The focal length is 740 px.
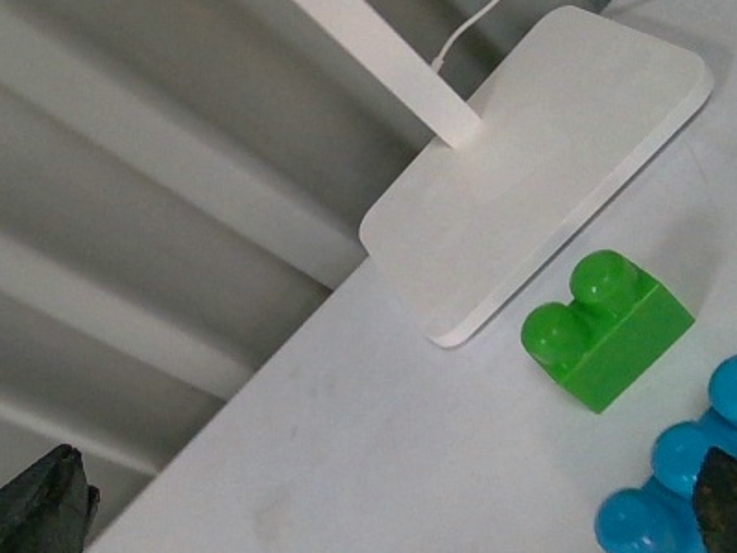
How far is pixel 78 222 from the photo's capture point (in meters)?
0.570

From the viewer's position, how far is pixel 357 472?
0.464 meters

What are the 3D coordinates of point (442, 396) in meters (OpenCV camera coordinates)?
(0.044, 0.072, 0.444)

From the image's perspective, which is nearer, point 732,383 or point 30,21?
point 732,383

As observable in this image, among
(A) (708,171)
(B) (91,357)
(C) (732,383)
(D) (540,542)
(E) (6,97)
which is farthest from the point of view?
(B) (91,357)

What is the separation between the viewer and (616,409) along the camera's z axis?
0.355m

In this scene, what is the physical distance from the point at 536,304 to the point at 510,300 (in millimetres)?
20

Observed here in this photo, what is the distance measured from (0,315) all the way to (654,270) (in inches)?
19.63

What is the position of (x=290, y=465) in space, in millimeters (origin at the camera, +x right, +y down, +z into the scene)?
(-55, 134, 515)

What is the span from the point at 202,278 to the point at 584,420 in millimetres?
374

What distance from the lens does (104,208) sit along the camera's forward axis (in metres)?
0.574

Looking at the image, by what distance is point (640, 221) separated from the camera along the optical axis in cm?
40.7

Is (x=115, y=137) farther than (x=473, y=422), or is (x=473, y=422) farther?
(x=115, y=137)

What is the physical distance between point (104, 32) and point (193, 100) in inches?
2.95

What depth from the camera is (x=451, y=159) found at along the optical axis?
0.524 meters

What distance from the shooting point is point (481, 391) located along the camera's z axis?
42.5 cm

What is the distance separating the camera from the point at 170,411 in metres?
0.702

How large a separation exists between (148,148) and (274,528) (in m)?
0.286

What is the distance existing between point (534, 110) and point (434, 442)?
0.723ft

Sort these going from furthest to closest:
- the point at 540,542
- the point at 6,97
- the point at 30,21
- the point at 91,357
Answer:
1. the point at 91,357
2. the point at 6,97
3. the point at 30,21
4. the point at 540,542

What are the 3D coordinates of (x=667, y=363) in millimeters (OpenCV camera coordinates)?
(138, 41, 349)

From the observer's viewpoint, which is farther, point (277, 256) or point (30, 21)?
point (277, 256)

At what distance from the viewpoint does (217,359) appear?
648mm
